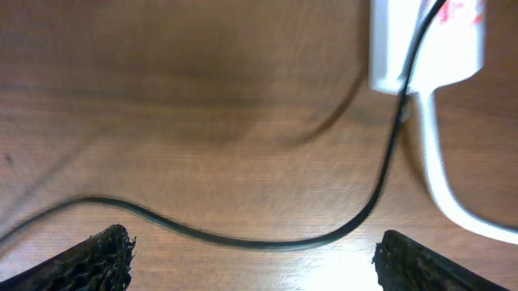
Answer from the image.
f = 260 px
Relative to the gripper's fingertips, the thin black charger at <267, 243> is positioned 8 millimetres right, 76 millimetres down and 74 millimetres forward.
